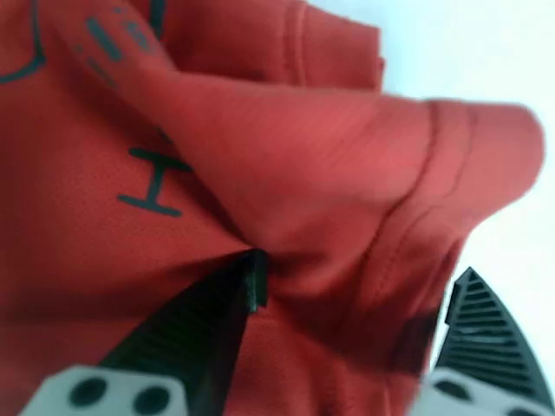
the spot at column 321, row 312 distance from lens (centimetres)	12.7
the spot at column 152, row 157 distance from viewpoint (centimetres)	11.5
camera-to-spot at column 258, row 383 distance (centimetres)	13.3
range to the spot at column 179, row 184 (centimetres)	11.7
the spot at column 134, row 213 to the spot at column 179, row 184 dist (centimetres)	1.6
